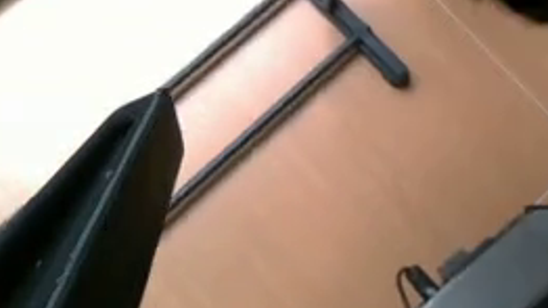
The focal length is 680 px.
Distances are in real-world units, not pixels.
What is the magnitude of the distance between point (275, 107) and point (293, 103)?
0.116ft

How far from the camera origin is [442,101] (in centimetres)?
124.5

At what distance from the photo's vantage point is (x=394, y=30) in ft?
4.188

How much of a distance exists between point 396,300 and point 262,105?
16.73 inches

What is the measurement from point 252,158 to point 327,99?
17.4 cm

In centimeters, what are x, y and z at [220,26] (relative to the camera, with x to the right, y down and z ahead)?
(-9.4, -23.9, 129.9)

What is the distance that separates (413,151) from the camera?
4.041ft

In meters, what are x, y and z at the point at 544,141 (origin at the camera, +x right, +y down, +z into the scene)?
(0.509, -0.023, 1.219)

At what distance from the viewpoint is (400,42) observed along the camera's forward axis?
4.171 ft

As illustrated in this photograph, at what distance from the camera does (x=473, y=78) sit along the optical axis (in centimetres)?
124.9

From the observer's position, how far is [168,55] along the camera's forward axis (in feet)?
4.242

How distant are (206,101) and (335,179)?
274 millimetres

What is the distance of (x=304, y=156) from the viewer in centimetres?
124.2

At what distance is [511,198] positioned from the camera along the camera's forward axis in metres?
1.205

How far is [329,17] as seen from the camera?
1279 millimetres

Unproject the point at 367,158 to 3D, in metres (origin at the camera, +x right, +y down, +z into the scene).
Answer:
(0.172, 0.007, 1.235)
